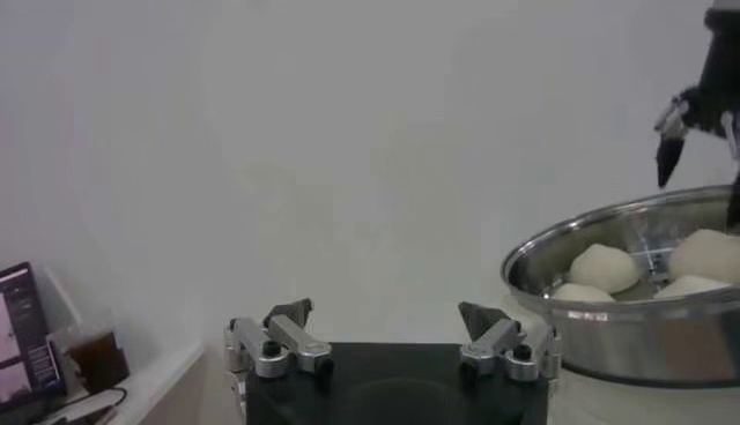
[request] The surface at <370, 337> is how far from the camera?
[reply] I'd estimate 69.6 cm.
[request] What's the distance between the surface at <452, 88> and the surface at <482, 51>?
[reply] approx 7.7 cm
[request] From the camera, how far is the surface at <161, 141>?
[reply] I'd estimate 66.3 cm.
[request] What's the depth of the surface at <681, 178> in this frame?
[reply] I'd estimate 64.4 cm.
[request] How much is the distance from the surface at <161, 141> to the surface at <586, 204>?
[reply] Just about 75.1 cm.
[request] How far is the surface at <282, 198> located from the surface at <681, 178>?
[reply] Somewhere around 68.8 cm.
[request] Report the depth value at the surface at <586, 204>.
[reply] Approximately 65.6 cm.
